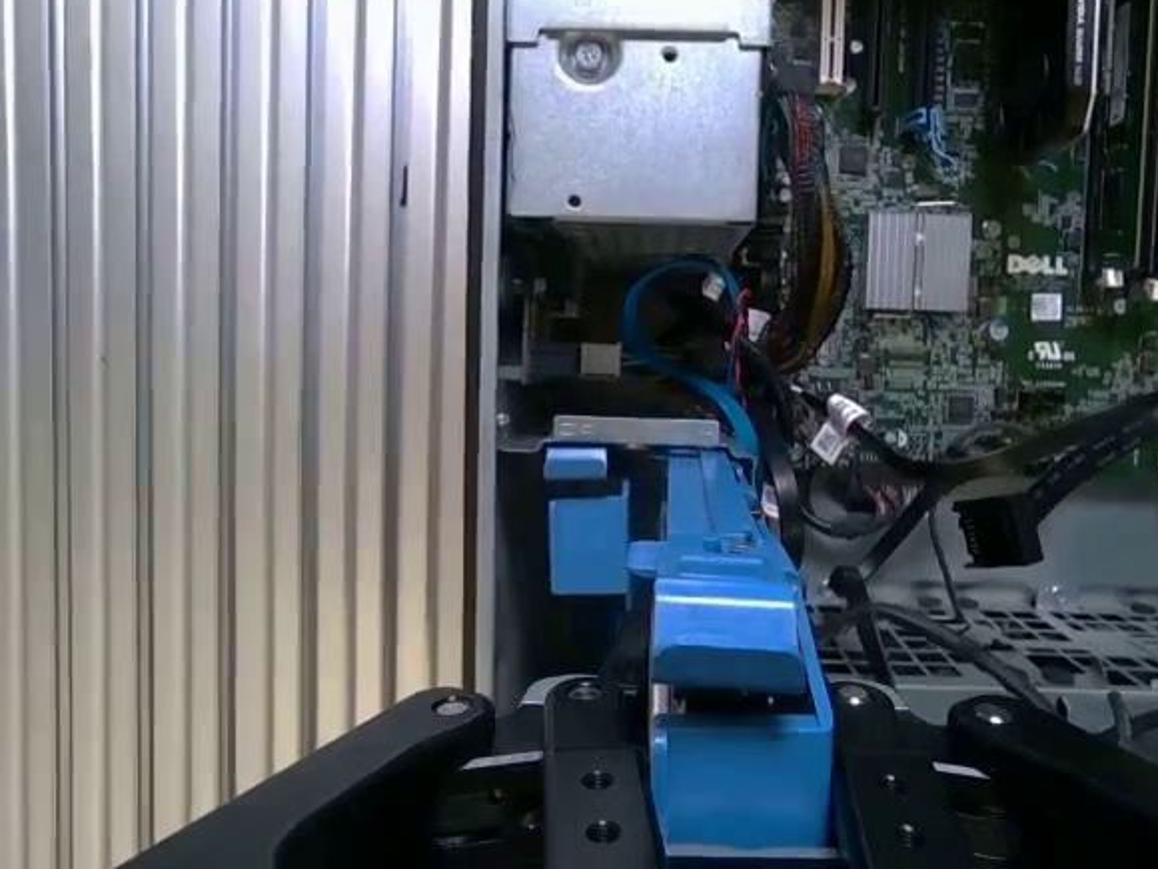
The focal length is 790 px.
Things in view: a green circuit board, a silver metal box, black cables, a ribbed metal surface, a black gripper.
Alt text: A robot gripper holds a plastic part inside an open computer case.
For my lab report, what is the width of the connector at (993, 526)? Somewhere near 1.4 centimetres.
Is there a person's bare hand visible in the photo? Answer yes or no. No
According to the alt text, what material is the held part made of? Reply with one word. Plastic
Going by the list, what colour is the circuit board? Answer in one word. Green
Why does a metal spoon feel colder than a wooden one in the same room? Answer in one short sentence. Metal conducts heat away from your hand faster than wood does.
